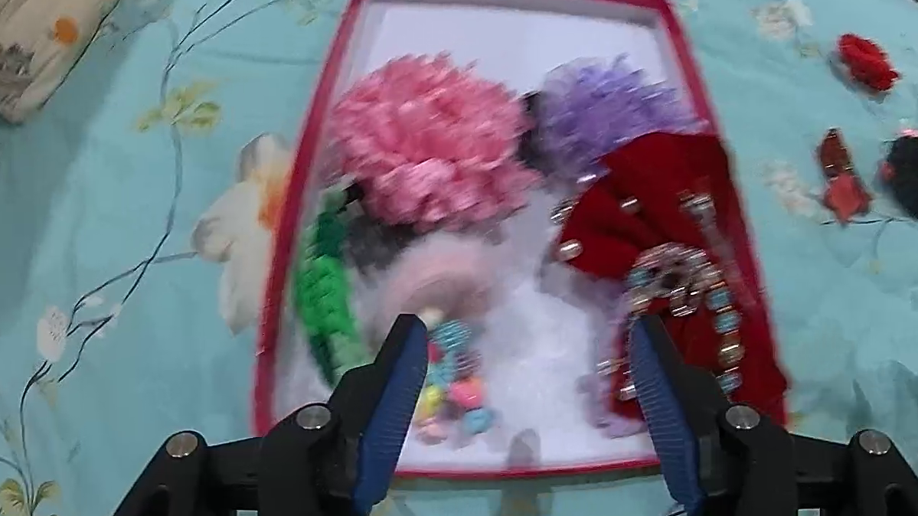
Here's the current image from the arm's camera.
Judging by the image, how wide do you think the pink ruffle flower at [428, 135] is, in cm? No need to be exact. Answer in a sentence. I'd put it at 8 centimetres.
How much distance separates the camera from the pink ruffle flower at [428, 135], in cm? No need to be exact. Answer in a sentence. The pink ruffle flower at [428, 135] sits about 19 centimetres away.
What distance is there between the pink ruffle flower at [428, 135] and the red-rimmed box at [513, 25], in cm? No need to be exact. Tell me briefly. 15 centimetres
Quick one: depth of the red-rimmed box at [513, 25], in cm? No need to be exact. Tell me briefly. 30 centimetres or so.
